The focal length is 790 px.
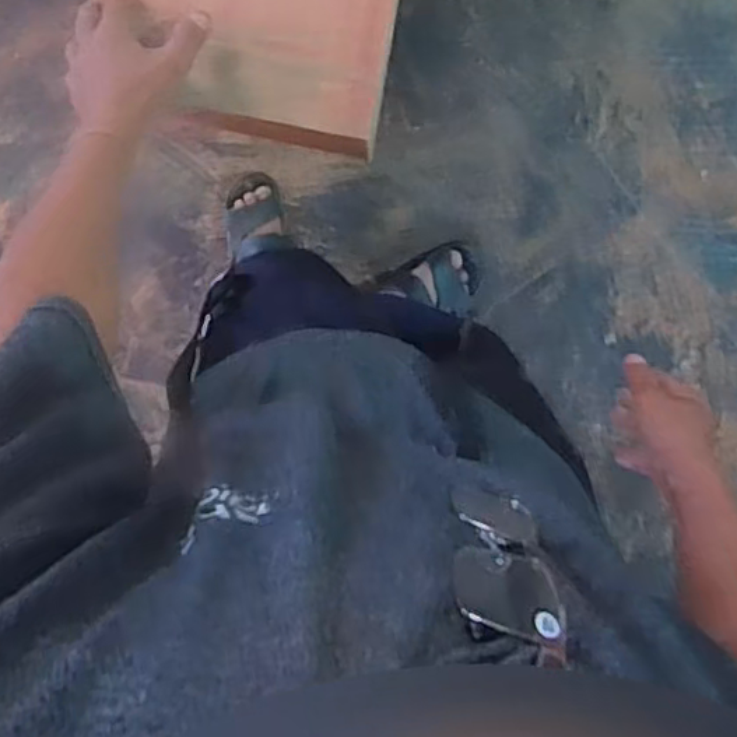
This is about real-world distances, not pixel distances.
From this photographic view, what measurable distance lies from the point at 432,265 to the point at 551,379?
26.5 cm

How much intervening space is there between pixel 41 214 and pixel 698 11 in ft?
3.876

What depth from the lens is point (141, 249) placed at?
4.380 feet

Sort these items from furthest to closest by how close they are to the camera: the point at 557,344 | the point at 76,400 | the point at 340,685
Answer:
the point at 557,344, the point at 76,400, the point at 340,685

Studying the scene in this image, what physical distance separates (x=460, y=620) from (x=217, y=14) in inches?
20.35

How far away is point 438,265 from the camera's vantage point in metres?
1.320

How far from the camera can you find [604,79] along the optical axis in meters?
1.273

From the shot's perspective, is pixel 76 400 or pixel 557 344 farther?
pixel 557 344

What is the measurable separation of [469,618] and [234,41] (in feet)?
1.646

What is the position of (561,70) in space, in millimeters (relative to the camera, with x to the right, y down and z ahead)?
(321, -501, 1269)

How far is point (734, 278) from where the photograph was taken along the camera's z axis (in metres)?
1.338

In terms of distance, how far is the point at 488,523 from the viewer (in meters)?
0.351

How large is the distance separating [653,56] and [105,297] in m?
1.119

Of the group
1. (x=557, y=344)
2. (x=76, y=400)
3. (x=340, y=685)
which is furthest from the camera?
(x=557, y=344)

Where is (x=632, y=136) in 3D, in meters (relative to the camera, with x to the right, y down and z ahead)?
(0.433, -0.393, 1.297)

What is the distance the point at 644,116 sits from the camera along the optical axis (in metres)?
1.289

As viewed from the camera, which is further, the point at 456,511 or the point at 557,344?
the point at 557,344

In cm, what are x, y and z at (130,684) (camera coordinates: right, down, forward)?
(-6.4, 7.8, 23.1)

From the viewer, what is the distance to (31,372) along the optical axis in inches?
12.99

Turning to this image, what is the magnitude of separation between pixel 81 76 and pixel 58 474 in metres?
0.364

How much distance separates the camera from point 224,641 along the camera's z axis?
24.8cm

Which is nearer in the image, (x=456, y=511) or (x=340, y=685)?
(x=340, y=685)

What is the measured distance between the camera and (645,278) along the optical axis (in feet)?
4.397
